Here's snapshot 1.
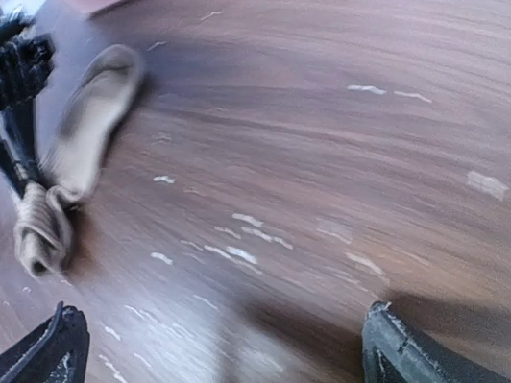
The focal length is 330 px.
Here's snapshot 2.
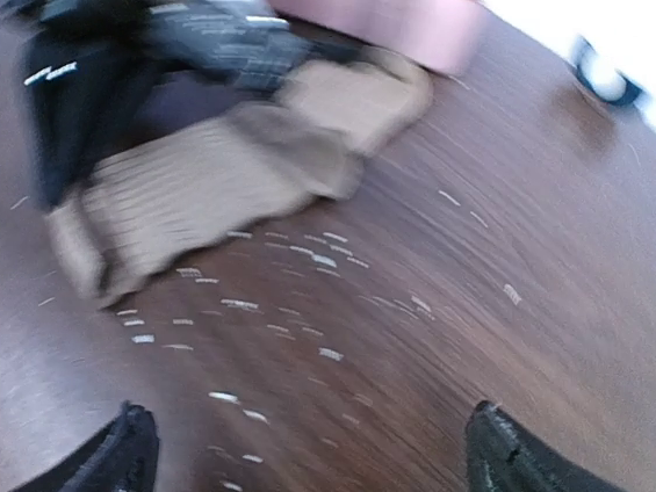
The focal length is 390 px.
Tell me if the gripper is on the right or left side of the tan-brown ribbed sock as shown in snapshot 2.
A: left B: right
B: right
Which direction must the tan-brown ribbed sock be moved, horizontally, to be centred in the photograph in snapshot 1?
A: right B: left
A: right
